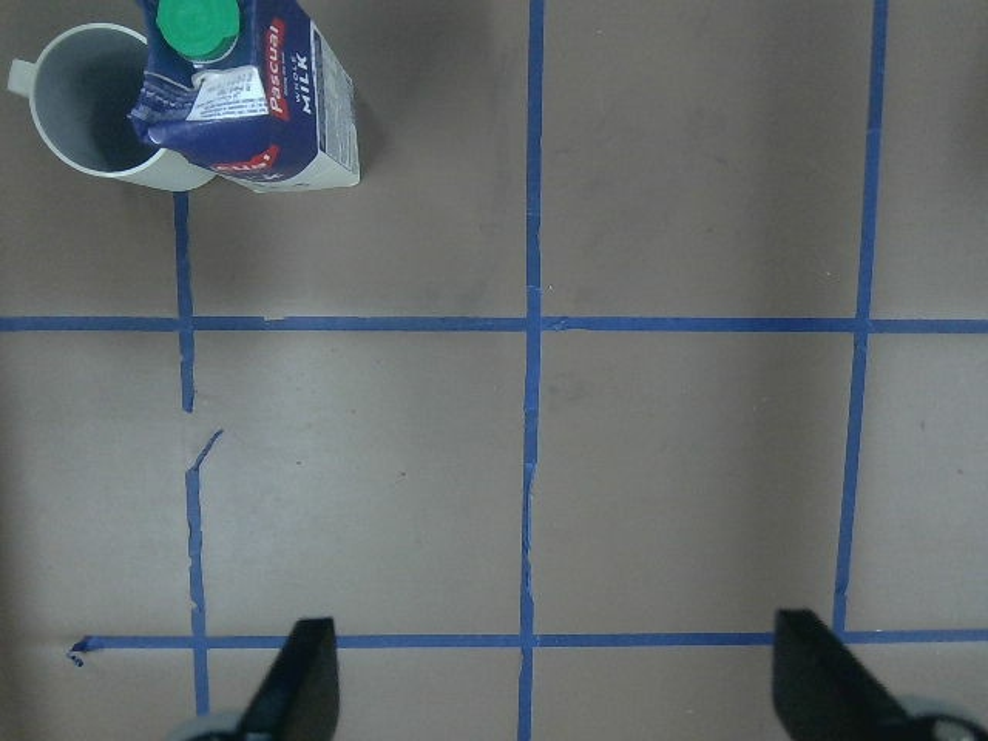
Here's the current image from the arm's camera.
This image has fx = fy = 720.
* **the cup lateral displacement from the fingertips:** left 260 mm
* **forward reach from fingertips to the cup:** 289 mm
